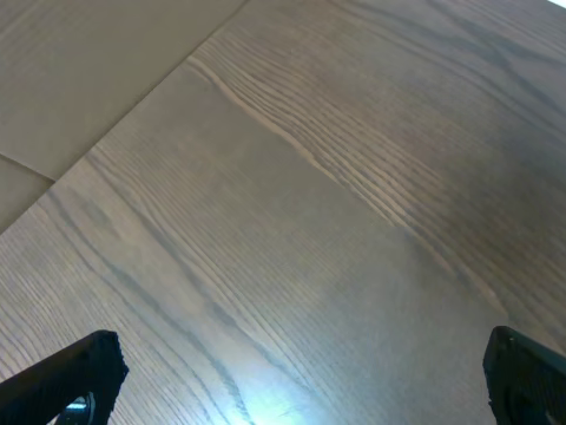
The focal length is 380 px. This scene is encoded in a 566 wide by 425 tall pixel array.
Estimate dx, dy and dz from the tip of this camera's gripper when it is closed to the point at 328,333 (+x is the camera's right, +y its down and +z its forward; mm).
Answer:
(45, 90, 295)

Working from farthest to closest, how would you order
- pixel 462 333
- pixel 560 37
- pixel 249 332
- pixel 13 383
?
pixel 560 37 → pixel 249 332 → pixel 462 333 → pixel 13 383

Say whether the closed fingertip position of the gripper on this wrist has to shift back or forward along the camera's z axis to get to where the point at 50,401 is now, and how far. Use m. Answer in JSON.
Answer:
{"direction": "back", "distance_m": 0.020}

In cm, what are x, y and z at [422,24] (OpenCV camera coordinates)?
(18.1, -24.4, 48.9)

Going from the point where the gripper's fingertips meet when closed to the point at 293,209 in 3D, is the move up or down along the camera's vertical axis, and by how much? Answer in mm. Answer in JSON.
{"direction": "up", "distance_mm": 37}

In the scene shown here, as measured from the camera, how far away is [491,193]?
1.318 ft

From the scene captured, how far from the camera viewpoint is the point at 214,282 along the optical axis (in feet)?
1.418

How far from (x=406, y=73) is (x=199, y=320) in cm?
38.2

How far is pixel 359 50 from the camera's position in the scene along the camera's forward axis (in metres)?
0.495

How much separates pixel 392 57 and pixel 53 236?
489 millimetres

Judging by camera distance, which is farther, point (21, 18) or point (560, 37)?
point (560, 37)

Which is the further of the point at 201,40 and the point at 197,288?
the point at 201,40

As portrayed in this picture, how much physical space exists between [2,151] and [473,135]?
1.803 feet

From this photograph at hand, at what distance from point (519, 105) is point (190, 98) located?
40.9cm

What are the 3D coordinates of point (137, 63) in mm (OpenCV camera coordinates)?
(-192, -197, 509)

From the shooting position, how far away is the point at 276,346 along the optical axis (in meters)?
0.396

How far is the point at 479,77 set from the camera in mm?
448

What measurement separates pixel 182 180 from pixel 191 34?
8.39 inches

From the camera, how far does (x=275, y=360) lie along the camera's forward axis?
39.2cm

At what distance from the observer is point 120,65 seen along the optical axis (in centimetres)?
49.6

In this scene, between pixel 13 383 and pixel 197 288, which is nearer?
pixel 13 383

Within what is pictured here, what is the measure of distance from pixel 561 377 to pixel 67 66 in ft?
1.724

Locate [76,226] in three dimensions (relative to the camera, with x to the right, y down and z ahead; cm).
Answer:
(-26.4, 1.7, 49.4)

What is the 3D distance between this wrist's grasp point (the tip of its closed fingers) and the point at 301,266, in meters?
0.324

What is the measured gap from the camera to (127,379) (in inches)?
16.42

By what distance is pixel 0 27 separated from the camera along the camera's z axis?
14.99 inches

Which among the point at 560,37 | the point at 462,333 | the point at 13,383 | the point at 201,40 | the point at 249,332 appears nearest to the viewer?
the point at 13,383
